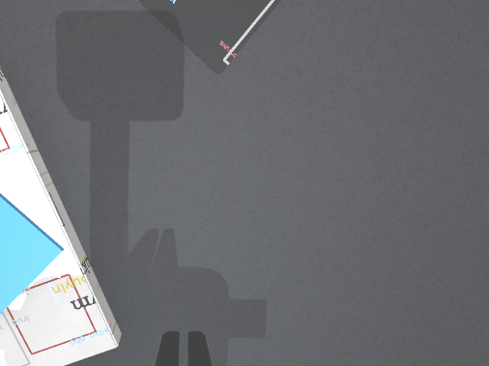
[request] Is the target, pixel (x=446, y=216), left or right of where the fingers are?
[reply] Right.
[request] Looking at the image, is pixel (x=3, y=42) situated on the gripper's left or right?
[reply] Left.
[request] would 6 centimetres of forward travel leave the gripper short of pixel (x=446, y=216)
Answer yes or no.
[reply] Yes.
